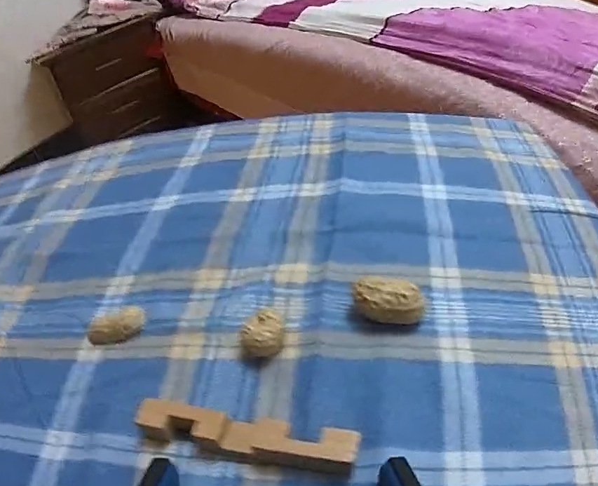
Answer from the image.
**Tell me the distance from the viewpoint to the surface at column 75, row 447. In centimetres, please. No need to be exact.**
Somewhere near 13 centimetres.

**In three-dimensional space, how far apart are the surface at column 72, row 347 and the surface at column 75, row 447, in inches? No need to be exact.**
2 inches or so.

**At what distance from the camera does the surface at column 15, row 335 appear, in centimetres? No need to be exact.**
18 centimetres.

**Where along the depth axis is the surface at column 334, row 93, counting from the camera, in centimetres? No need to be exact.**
Depth: 84 centimetres.

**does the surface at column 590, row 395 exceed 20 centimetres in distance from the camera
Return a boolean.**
False

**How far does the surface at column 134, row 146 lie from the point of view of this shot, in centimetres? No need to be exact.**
Depth: 32 centimetres.

